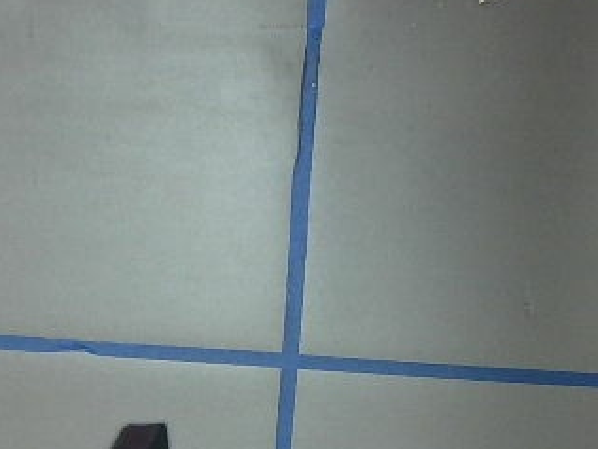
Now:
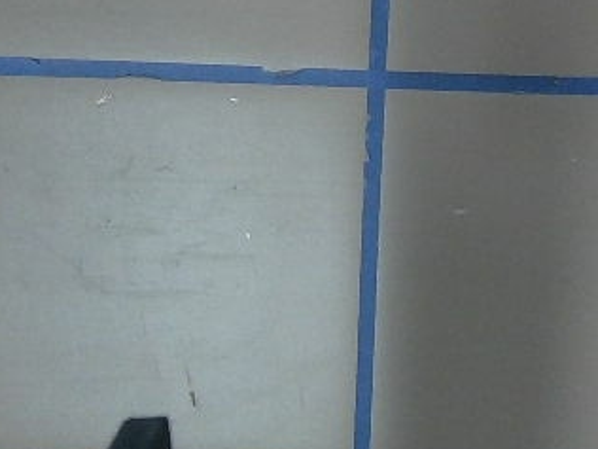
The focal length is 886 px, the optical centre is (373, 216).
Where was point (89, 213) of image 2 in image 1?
[450, 118]
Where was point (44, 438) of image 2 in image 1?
[371, 343]
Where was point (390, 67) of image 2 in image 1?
out of view
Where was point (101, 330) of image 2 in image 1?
[444, 238]
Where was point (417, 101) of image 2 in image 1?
out of view
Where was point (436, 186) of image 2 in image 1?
out of view
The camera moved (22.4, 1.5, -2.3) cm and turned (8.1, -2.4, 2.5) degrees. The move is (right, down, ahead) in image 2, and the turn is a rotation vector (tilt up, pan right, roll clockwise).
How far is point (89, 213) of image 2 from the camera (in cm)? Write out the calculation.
Same point in image 1: (450, 118)
Lens distortion: small
With the camera's turn undone = (450, 118) rotated by (-8.1, 2.4, -2.5) degrees = (485, 239)
Shift in x = 485 - 89 = 396 px
Pixels from centre = 485 - 373 = 112 px
Depth = (focal length * move right - pixels from centre * move ahead) / shift = (886 * 22.4 - 112 * (-2.3)) / 396 = (19846.4 - (-257.6)) / 396 = 20104 / 396 = 50.8 cm
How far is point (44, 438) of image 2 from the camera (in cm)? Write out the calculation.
Same point in image 1: (371, 343)
Lens distortion: small
With the camera's turn undone = (371, 343) rotated by (-8.1, 2.4, -2.5) degrees = (417, 474)
Shift in x = 417 - 44 = 373 px
Pixels from centre = 417 - 373 = 44 px
Depth = (focal length * move right - pixels from centre * move ahead) / shift = (886 * 22.4 - 44 * (-2.3)) / 373 = (19846.4 - (-101.2)) / 373 = 19947.6 / 373 = 53.5 cm
